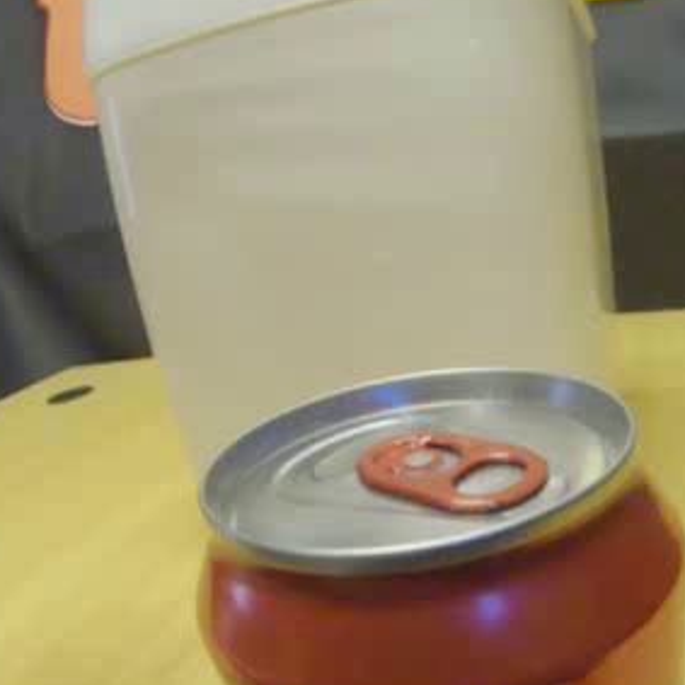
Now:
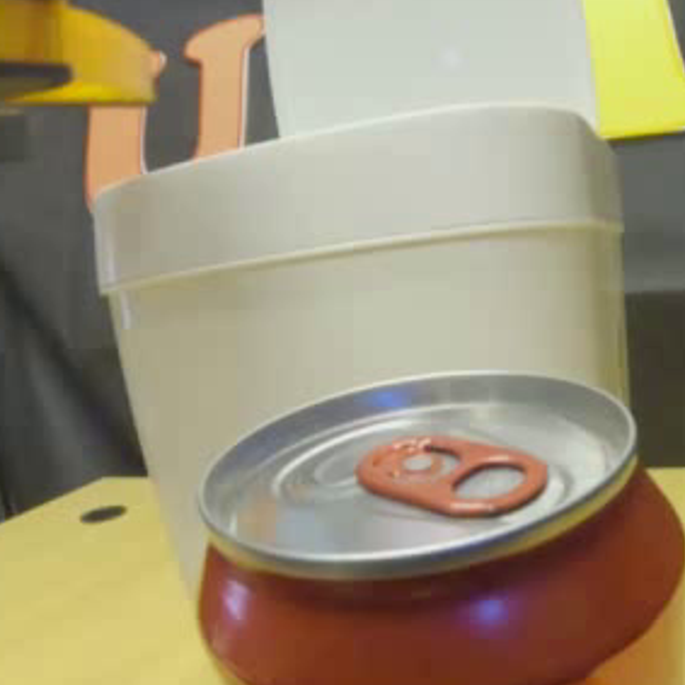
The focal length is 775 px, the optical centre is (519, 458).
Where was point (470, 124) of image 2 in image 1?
out of view
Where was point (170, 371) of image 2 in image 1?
[166, 136]
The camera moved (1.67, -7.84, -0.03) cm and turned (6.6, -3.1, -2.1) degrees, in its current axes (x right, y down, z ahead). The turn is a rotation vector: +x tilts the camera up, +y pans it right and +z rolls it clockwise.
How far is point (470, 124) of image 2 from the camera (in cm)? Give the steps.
Match in image 1: out of view, so can't triangulate
Depth by eye ~ 22.9 cm
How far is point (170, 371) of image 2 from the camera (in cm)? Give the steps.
Match in image 1: (166, 136)
Lens distortion: too large to triangulate
Depth by eye ~ 27.9 cm
